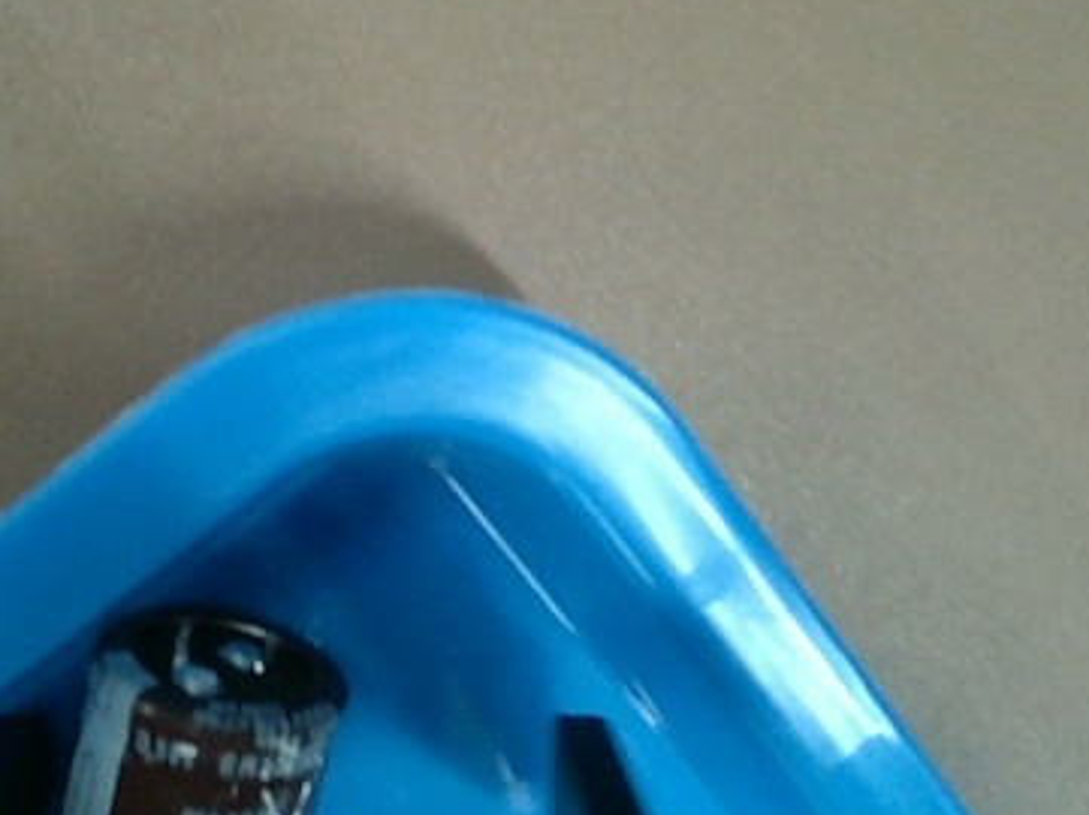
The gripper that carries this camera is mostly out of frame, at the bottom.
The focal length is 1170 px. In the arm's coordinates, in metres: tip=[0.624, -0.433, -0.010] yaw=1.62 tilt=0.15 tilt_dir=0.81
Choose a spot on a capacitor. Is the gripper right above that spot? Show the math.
Capacitor: at (212, 716)
Where the gripper would land: (298, 802)
Error right in the picture ~ -0.009 m
Error up in the picture ~ 0.032 m
Picture right, in the arm's axes = (cos(yaw), sin(yaw)) = (cos(1.62), sin(1.62)) = (-0.049, 0.999)
Picture up, in the arm's axes = (-sin(yaw), cos(yaw)) = (-0.999, -0.049)
Move = error right * picture right + error up * picture up = -0.009 * (-0.049, 0.999) + 0.032 * (-0.999, -0.049) = (-0.032, -0.011) m
Target = tip + move = (0.624, -0.433) + (-0.032, -0.011) = (0.592, -0.444) m
Length of the move = sqrt((-0.032)**2 + (-0.011)**2) = 0.034 m
Lined up (within 0.02 m)? 0.034 >= 0.02, so no
